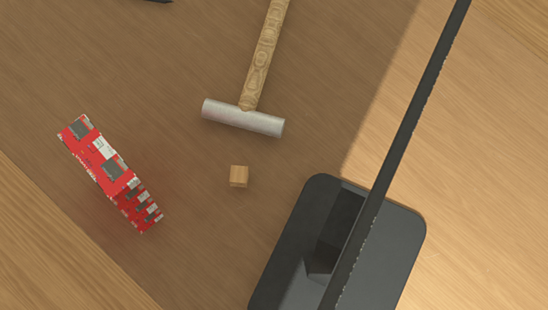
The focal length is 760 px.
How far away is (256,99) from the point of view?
102.8 cm

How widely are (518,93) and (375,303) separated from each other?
35.3 cm

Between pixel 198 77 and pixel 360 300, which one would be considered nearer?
pixel 360 300

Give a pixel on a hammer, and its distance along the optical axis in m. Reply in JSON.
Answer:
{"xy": [254, 82], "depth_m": 1.028}

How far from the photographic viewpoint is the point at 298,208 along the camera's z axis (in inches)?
39.11

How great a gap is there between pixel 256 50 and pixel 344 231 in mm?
408

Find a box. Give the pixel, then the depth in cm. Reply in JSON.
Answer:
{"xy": [110, 173], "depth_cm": 82.1}

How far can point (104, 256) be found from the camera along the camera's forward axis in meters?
1.628

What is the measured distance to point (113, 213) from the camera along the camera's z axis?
1003 millimetres

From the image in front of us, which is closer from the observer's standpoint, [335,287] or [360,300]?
[335,287]

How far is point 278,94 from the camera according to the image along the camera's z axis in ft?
3.446

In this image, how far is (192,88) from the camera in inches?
41.49

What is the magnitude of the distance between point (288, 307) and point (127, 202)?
24.9 cm

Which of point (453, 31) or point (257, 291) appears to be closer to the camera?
point (453, 31)

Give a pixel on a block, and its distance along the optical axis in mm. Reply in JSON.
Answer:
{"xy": [239, 175], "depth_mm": 993}

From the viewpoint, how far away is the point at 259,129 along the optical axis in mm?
1015

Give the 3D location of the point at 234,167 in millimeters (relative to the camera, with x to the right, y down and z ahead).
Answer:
(-52, 16, 997)

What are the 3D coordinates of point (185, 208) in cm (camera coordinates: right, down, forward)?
(-11.6, 7.1, 100.4)

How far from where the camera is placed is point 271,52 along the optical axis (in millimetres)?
1048

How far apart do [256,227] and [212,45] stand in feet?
0.877
